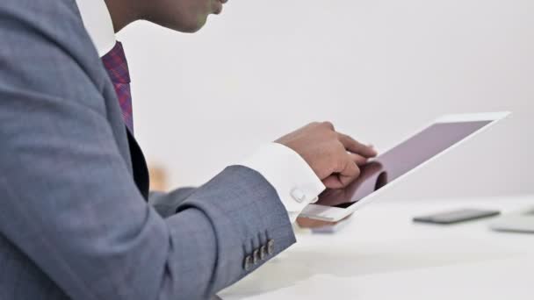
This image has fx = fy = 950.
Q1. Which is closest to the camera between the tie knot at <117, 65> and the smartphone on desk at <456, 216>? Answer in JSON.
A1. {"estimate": "tie knot"}

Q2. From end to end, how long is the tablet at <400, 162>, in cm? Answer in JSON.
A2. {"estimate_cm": 26.9}

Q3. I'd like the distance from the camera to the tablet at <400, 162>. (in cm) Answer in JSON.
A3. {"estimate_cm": 114.6}

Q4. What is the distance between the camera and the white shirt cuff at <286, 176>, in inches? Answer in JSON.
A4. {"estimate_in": 39.5}

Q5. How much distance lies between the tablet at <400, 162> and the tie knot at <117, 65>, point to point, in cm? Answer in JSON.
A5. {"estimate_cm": 35.5}

